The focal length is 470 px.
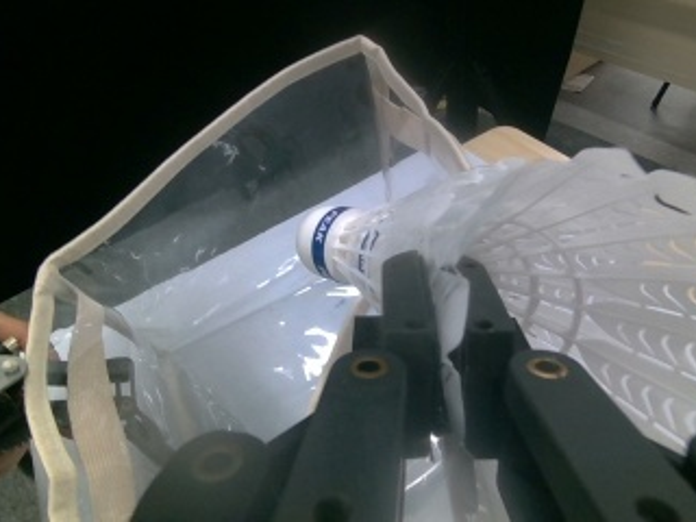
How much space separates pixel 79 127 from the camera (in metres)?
1.093

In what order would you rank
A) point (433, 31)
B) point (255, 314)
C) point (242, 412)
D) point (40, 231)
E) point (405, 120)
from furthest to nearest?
point (433, 31), point (40, 231), point (255, 314), point (242, 412), point (405, 120)

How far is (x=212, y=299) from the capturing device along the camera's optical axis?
17.61 inches

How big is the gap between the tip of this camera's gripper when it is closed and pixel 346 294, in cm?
32.4

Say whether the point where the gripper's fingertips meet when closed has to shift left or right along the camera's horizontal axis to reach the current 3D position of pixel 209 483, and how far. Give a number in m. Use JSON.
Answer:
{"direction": "left", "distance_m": 0.033}

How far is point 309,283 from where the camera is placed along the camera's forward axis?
1.475 ft

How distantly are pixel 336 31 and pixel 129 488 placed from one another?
121.8cm

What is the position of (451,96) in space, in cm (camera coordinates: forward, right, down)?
(157.0, 35.0, -55.5)

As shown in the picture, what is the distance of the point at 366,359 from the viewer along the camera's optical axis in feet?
0.240

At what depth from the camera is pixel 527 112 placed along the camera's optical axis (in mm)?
1384

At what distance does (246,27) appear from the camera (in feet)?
3.665

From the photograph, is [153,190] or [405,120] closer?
[153,190]

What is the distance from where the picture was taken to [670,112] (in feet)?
5.486

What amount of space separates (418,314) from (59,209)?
1.347m

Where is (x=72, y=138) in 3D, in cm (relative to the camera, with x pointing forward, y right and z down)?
(110.4, -61.2, -27.5)

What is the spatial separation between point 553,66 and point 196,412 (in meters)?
1.247

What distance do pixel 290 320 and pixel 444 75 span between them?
132.9cm

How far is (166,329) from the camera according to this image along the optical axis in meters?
0.439

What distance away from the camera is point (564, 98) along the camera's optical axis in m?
1.841

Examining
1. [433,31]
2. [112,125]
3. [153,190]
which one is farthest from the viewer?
[433,31]

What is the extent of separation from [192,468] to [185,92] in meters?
1.245

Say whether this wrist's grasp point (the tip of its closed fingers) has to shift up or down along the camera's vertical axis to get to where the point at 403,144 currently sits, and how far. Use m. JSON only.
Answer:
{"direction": "up", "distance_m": 0.092}

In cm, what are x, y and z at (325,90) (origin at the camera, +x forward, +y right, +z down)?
(31.4, -1.5, -11.3)

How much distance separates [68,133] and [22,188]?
0.569ft

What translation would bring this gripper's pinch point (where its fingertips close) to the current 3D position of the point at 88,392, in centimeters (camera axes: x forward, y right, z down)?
(14.7, -15.3, 6.2)

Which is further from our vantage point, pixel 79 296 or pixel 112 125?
pixel 112 125
